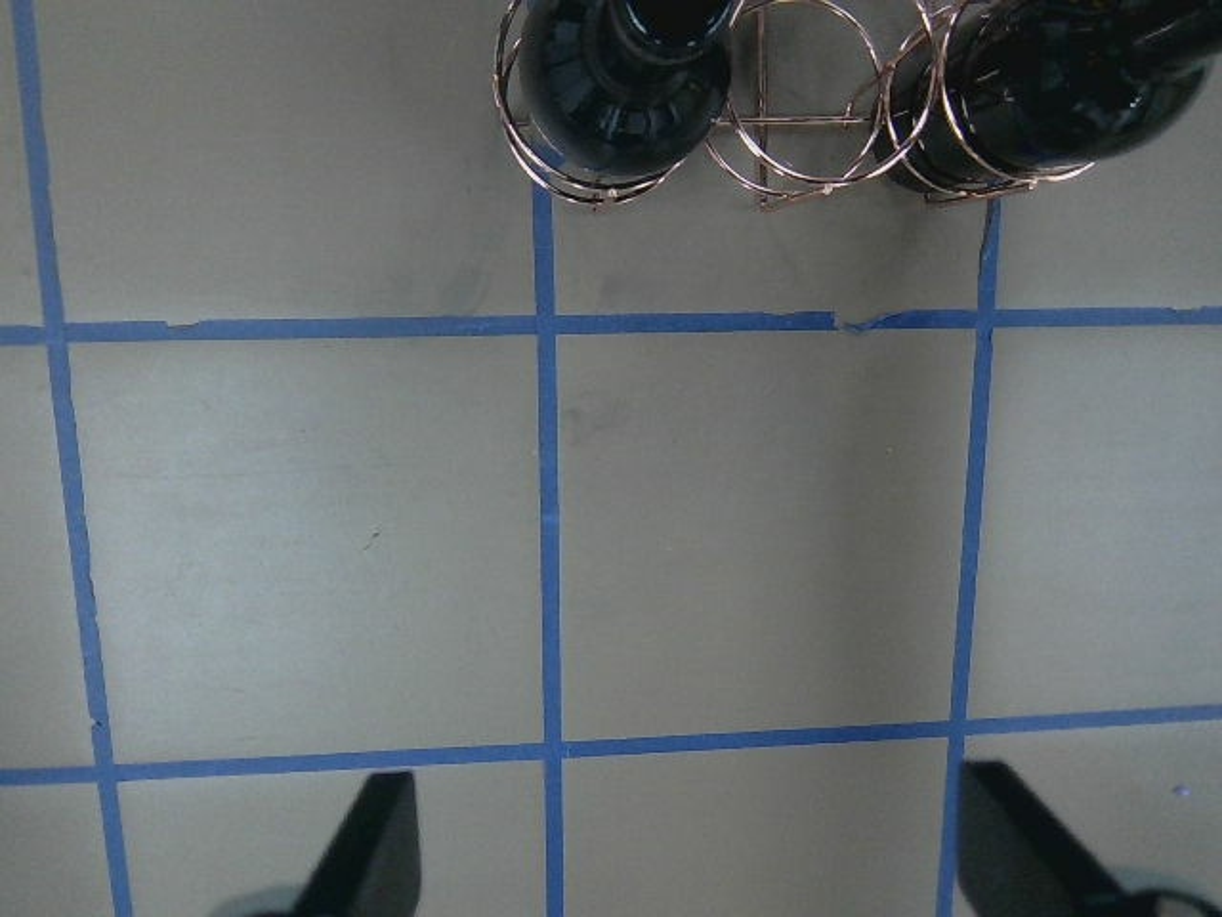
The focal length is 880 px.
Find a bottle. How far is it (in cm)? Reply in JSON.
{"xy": [625, 77], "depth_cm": 25.7}
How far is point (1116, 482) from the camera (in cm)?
50.2
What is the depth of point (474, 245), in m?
0.45
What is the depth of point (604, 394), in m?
0.47
